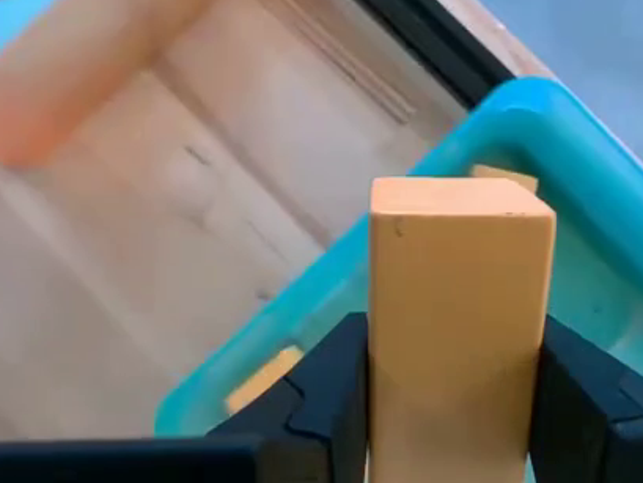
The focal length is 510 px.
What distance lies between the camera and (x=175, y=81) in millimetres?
255

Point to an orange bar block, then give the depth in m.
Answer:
(459, 323), 0.082 m

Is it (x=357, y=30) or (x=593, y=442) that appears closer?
(x=593, y=442)

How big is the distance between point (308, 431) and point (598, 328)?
0.206 m

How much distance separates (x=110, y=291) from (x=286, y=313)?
90 mm

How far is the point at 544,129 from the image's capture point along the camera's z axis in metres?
0.193

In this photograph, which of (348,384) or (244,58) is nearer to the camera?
(348,384)

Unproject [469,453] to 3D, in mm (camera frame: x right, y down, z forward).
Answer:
(26, 38, 88)

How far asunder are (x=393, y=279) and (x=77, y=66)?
204 millimetres

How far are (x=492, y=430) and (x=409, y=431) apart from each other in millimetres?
15

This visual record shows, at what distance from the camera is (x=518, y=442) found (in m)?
0.086

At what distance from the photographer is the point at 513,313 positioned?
8.0cm

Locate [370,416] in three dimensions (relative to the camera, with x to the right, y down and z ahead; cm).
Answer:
(0.9, 3.1, 8.9)

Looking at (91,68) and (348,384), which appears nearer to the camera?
(348,384)

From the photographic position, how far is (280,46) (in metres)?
0.253

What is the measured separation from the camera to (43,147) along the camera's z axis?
25.3 cm

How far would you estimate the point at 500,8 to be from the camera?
4.040 feet

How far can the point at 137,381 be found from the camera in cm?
24.0
